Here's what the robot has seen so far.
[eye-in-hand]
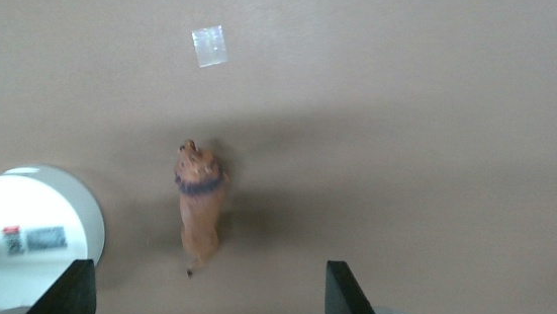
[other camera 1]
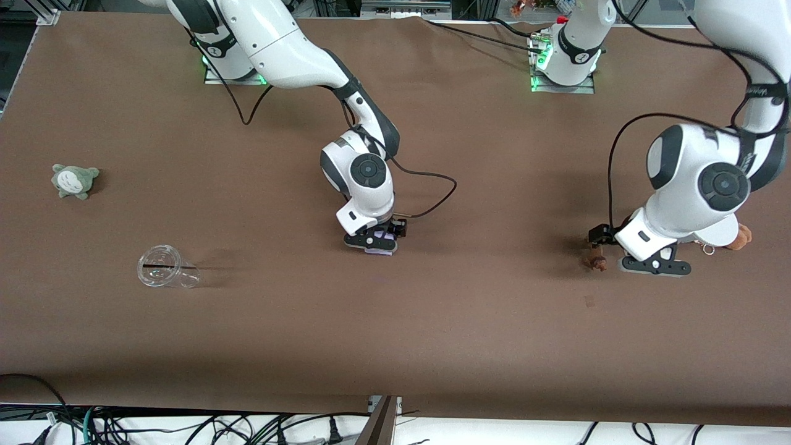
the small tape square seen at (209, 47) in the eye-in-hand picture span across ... 25 mm
